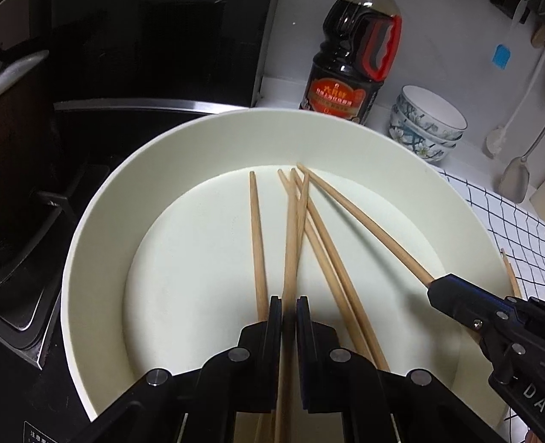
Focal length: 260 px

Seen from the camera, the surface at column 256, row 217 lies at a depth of 20cm.
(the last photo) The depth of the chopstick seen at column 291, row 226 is 20cm.
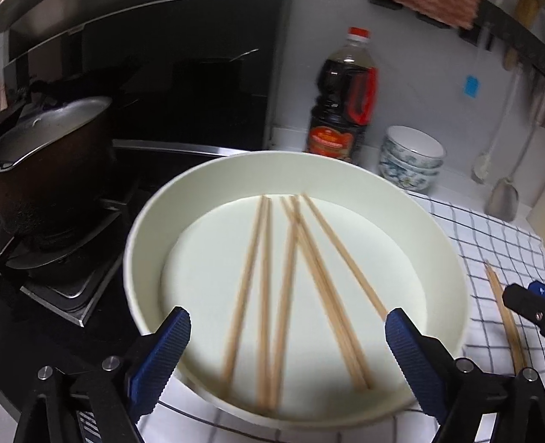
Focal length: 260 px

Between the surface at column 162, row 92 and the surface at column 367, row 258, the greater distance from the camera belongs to the surface at column 162, row 92.
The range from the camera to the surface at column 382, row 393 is 15cm.
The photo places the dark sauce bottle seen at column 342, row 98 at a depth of 37cm.
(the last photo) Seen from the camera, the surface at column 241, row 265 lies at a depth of 24cm.
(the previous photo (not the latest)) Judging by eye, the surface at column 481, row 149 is 41cm from the camera.
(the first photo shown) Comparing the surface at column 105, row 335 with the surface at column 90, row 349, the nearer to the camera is the surface at column 90, row 349.
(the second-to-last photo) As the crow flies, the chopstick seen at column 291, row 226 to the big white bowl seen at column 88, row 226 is 14cm.
